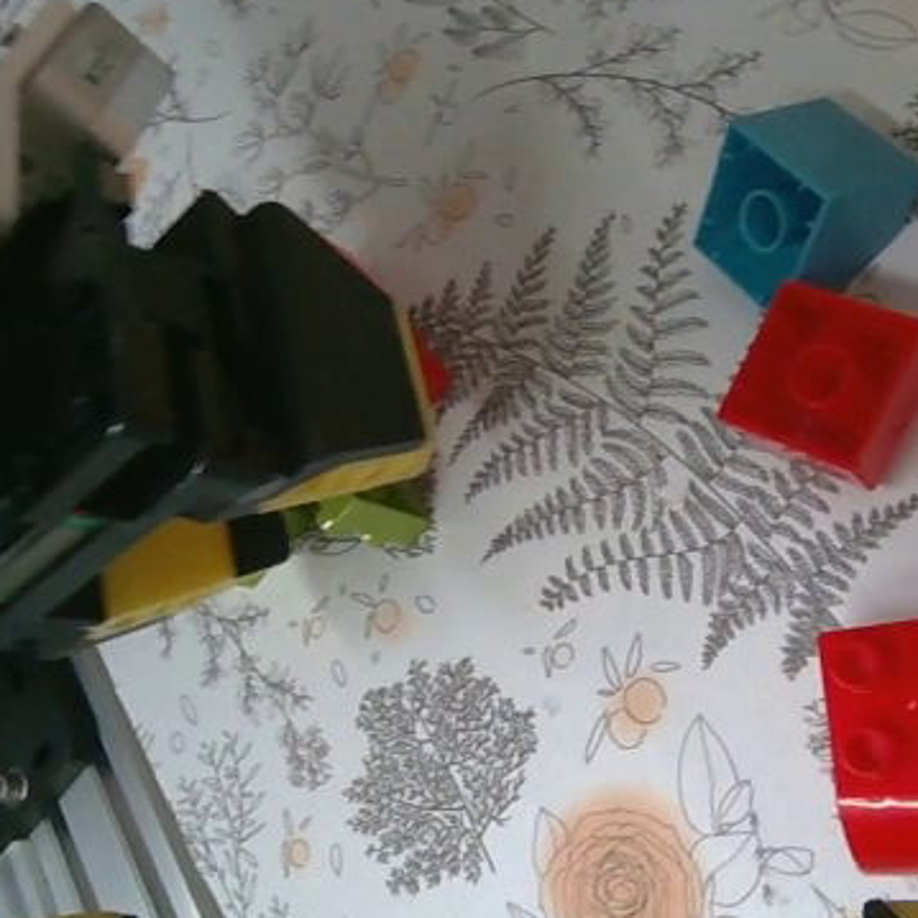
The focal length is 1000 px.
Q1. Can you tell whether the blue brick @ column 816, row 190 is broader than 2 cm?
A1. Yes

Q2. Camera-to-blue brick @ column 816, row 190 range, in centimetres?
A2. 19.6

